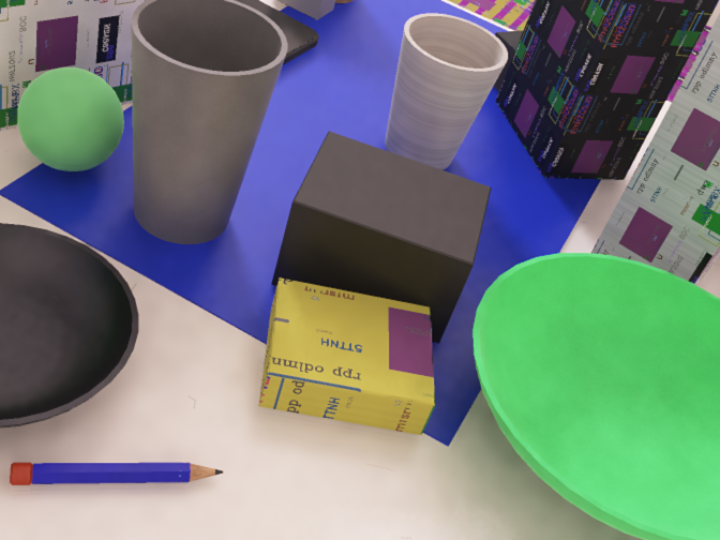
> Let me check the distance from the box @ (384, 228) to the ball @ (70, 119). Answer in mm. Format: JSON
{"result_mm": 176}
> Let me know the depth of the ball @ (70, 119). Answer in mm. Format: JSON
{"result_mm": 510}
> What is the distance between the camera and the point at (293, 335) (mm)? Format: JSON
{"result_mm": 464}
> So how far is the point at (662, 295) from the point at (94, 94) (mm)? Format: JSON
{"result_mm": 329}
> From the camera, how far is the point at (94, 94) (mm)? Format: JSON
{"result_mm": 518}
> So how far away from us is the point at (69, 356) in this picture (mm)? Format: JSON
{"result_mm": 449}
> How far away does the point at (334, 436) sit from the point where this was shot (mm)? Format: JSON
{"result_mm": 458}
